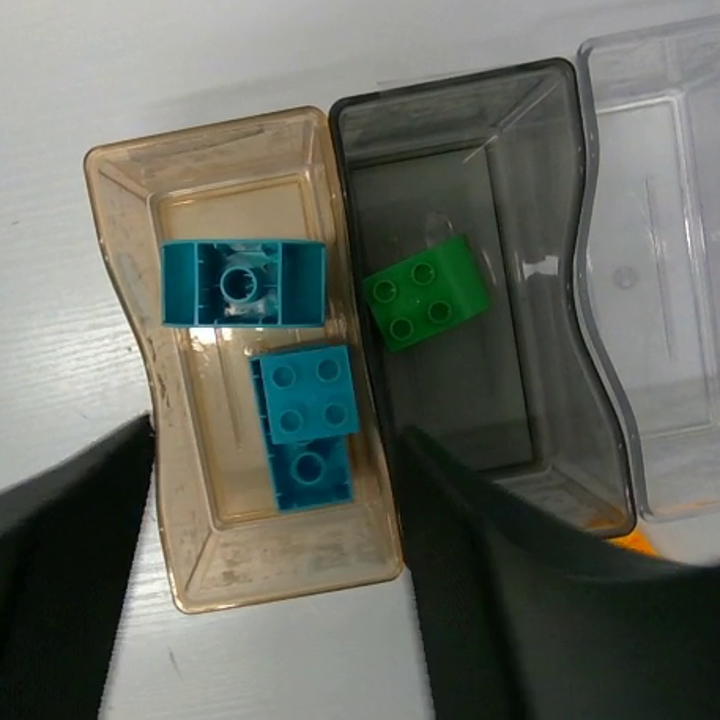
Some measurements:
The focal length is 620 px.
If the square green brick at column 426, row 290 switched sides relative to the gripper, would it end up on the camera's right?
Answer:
No
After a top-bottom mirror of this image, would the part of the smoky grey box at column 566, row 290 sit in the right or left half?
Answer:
Right
